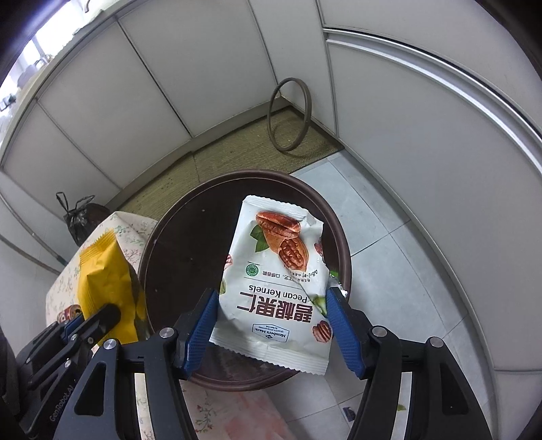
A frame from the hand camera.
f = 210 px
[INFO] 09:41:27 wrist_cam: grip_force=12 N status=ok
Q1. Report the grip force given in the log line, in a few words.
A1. 12 N

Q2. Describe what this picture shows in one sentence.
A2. Black gripper fingers hold a white bag with pictures of pecans over a round brown bin on a grey tiled floor, with a yellow crumpled item at the left and grey panels around.

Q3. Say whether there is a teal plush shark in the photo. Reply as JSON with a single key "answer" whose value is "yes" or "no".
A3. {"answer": "no"}

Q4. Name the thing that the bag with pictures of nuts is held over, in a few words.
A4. a round brown bin

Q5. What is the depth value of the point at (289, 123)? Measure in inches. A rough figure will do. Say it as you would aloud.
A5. twenty-nine inches

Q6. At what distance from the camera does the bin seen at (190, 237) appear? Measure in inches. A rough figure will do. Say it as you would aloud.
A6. twelve inches

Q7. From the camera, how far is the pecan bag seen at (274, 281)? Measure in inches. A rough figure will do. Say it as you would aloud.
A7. four inches

